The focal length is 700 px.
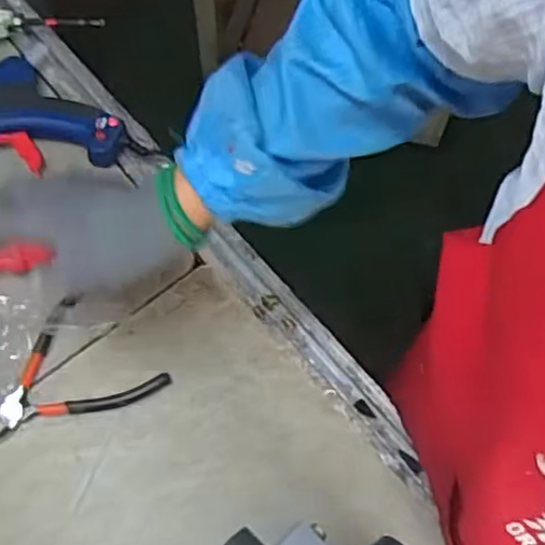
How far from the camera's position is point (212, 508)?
529mm

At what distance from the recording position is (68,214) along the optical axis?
449 millimetres

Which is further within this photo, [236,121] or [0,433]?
[0,433]

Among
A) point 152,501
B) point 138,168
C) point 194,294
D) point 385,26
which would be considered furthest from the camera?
point 138,168

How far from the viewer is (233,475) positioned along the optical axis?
0.539m

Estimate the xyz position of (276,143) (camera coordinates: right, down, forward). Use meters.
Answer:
(0.002, -0.073, 0.397)

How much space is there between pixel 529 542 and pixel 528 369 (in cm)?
7.4

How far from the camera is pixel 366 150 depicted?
16.34 inches

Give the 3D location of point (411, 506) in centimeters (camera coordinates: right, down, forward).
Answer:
(10.6, 17.9, 53.5)

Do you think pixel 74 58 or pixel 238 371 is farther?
pixel 74 58

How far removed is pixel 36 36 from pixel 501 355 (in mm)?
633

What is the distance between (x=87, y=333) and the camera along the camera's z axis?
1.911ft

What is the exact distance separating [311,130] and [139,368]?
0.272 metres

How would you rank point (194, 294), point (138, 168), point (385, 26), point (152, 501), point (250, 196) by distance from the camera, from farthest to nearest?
point (138, 168)
point (194, 294)
point (152, 501)
point (250, 196)
point (385, 26)

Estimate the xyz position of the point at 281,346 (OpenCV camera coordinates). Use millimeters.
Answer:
(7, 62, 590)

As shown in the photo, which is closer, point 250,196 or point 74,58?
point 250,196

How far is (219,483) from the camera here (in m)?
0.536

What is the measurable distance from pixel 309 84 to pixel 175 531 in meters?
0.341

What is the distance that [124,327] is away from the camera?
1.931 ft

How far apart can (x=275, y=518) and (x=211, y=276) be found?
0.209 metres

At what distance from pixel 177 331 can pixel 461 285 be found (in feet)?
1.015

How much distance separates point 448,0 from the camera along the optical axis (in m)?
0.280

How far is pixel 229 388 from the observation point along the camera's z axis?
0.567 meters
